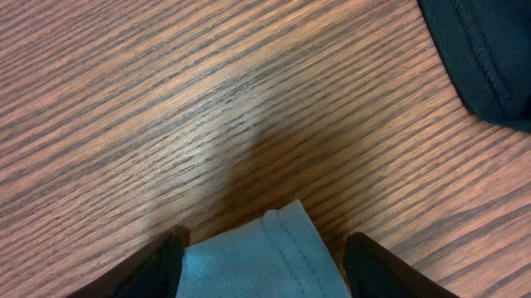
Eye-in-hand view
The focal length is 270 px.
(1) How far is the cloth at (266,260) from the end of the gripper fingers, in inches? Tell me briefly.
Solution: Around 0.3 inches to the cloth at (266,260).
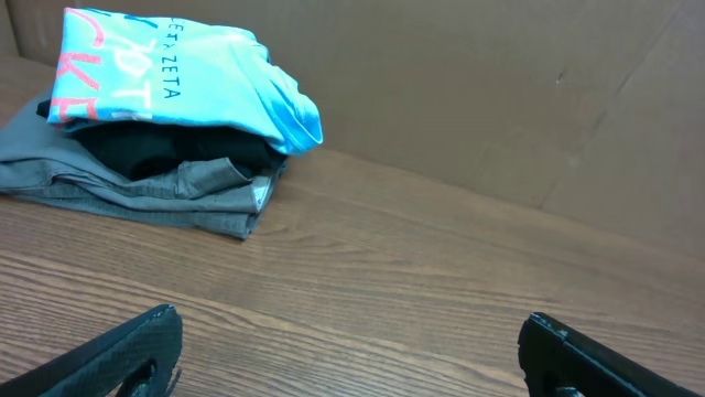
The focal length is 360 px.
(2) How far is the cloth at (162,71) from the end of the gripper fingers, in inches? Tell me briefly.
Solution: Around 13.6 inches to the cloth at (162,71).
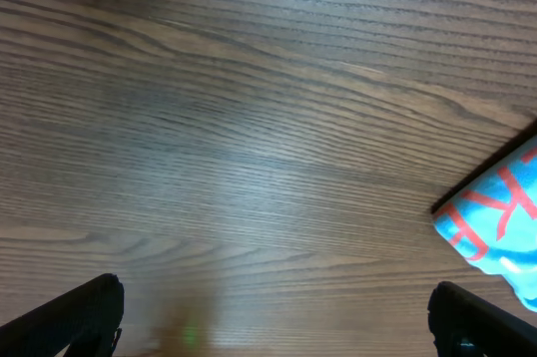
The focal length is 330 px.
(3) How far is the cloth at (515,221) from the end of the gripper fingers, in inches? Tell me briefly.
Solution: Around 9.7 inches to the cloth at (515,221).
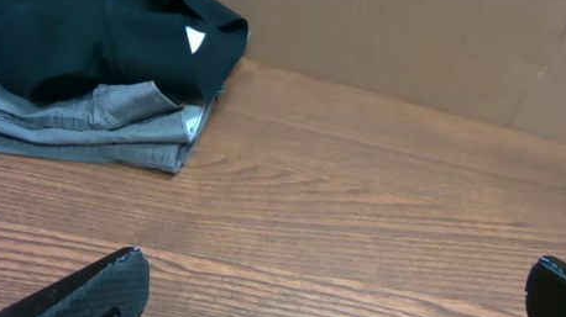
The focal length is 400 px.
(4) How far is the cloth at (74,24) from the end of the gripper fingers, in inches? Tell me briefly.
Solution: Around 13.6 inches to the cloth at (74,24).
